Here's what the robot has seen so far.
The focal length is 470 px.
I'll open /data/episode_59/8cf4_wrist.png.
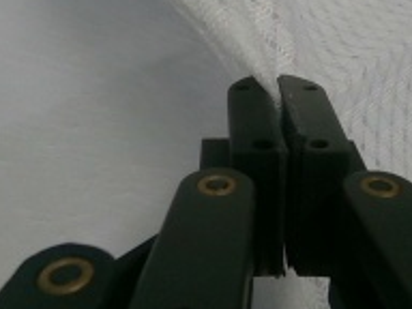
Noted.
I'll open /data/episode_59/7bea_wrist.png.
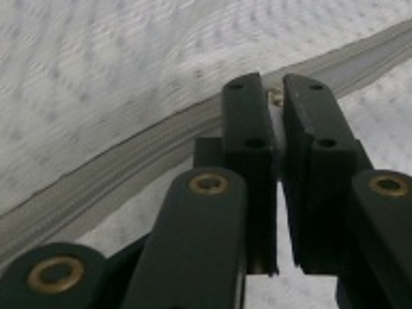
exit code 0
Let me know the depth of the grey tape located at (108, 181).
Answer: The grey tape located at (108, 181) has a depth from the camera of 10.5 centimetres.
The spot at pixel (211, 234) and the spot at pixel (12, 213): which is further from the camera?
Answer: Given the spot at pixel (211, 234) and the spot at pixel (12, 213), the farther one from the lens is the spot at pixel (12, 213).
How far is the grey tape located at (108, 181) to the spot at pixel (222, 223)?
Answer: The direct distance between the grey tape located at (108, 181) and the spot at pixel (222, 223) works out to 4.4 centimetres.
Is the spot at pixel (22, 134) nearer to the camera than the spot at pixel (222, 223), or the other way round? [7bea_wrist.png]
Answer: Of the two, the spot at pixel (222, 223) and the spot at pixel (22, 134), the one nearest the camera is the spot at pixel (222, 223).
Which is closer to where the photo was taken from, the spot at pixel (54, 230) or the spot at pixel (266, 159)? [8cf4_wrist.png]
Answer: Of the spot at pixel (266, 159) and the spot at pixel (54, 230), the one nearer the lens is the spot at pixel (266, 159).
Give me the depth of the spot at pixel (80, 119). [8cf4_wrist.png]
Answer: In camera coordinates, the spot at pixel (80, 119) has a depth of 12.2 centimetres.
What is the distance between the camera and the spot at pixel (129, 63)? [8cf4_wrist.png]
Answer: The range from the camera to the spot at pixel (129, 63) is 13.1 centimetres.
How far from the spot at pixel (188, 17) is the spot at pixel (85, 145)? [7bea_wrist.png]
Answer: distance from the spot at pixel (85, 145) to the spot at pixel (188, 17) is roughly 4.9 centimetres
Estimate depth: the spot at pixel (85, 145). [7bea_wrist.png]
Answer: Along the camera's viewing axis, the spot at pixel (85, 145) is 10.5 centimetres out.
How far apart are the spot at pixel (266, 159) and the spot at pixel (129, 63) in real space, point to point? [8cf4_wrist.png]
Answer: Measured in 3D, the distance from the spot at pixel (266, 159) to the spot at pixel (129, 63) is 6.5 centimetres.
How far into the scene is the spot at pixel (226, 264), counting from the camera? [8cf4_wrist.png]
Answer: The distance from the camera to the spot at pixel (226, 264) is 6.0 centimetres.
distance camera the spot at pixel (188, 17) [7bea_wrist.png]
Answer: The distance between the lens and the spot at pixel (188, 17) is 13.0 centimetres.
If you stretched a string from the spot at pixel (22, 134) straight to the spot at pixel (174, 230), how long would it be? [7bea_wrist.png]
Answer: A straight line from the spot at pixel (22, 134) to the spot at pixel (174, 230) would be 4.9 centimetres long.
